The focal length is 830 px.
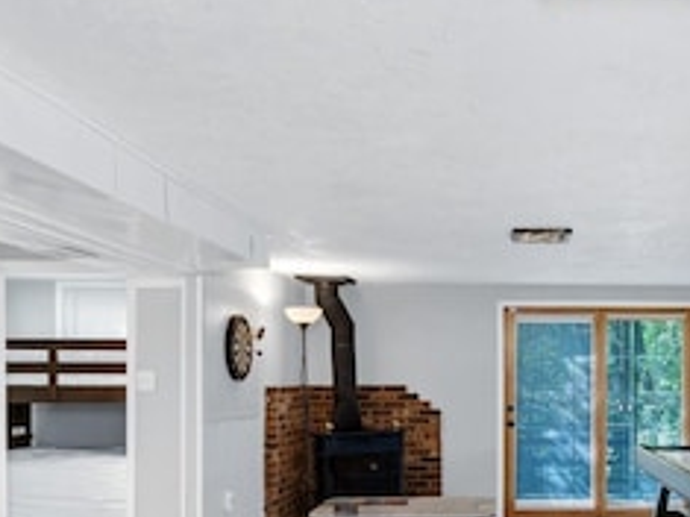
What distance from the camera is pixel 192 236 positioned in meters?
4.00

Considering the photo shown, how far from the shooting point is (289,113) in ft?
9.08

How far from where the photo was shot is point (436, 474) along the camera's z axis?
754 centimetres

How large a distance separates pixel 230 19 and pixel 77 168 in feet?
3.31

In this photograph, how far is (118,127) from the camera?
9.92ft

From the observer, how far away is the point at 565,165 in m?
3.21

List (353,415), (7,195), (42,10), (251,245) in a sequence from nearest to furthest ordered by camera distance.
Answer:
(42,10)
(7,195)
(251,245)
(353,415)

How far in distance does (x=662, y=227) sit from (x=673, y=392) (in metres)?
3.56

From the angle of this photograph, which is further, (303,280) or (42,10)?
(303,280)

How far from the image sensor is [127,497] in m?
5.71

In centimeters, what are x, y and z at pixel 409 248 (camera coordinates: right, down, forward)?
(45, -5, 547)

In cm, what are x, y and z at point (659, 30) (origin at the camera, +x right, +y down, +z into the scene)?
(77, -55, 199)

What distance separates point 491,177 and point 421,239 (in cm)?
166

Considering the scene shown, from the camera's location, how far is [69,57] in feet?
7.94

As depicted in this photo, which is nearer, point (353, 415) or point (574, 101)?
point (574, 101)

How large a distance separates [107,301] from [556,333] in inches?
160

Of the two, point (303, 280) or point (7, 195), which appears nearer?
point (7, 195)

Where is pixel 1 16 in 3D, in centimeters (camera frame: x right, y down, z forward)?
(-76, -54, 219)

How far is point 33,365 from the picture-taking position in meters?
7.34

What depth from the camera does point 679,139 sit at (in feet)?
9.25

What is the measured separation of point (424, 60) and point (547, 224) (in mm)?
2376

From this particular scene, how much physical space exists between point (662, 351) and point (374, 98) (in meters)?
5.80

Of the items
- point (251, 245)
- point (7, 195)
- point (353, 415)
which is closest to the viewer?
point (7, 195)
